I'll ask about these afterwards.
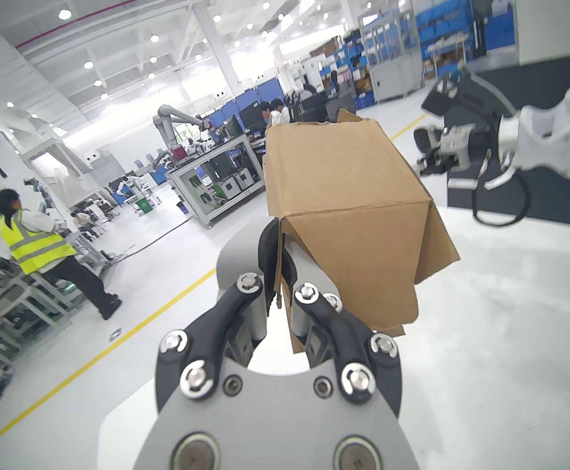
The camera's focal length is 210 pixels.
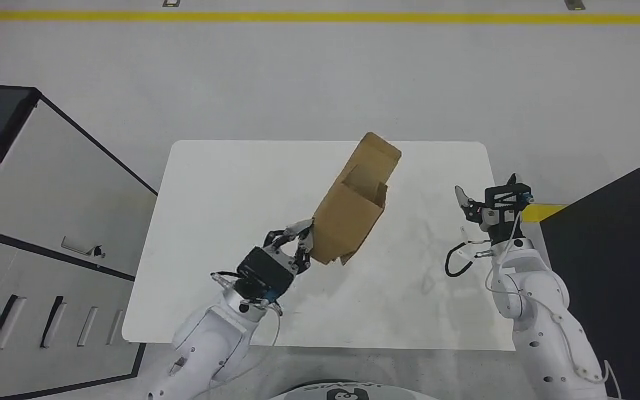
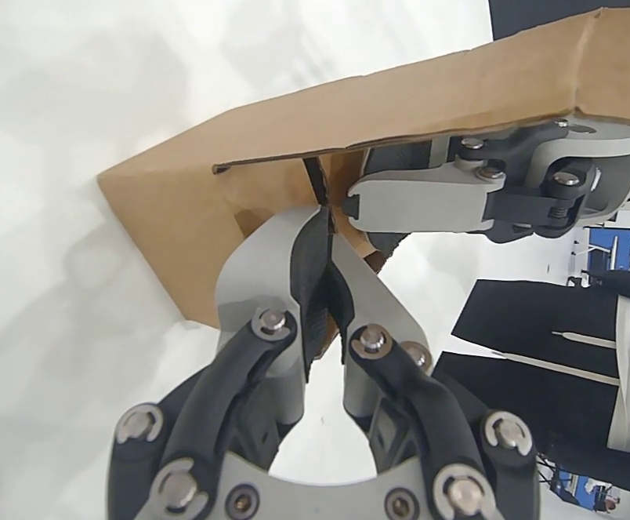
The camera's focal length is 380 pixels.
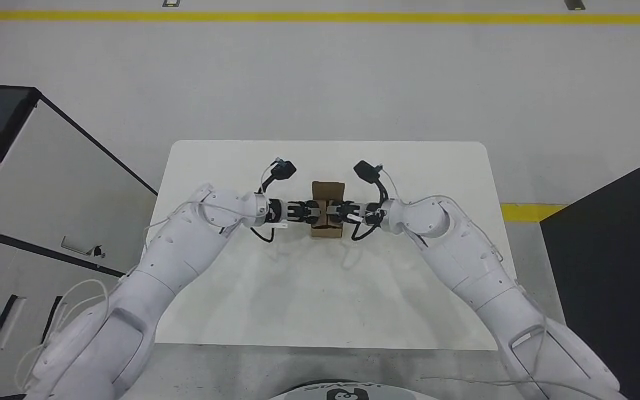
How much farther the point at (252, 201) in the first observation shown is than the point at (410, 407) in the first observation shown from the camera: 2.93 m.
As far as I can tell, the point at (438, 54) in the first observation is 4.70 m from the camera.
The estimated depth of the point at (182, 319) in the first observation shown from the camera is 1.77 m.
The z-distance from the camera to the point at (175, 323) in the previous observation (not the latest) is 0.18 m.
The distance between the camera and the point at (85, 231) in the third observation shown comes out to 0.15 m.
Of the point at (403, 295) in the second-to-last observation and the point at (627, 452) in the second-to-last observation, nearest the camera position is the point at (403, 295) in the second-to-last observation.
